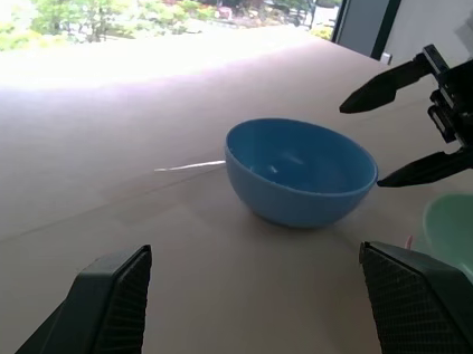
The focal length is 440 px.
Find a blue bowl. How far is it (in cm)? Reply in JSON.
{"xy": [300, 173], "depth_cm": 40.8}
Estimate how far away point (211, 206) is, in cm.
37.4
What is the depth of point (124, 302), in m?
0.079
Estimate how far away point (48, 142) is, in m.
0.429
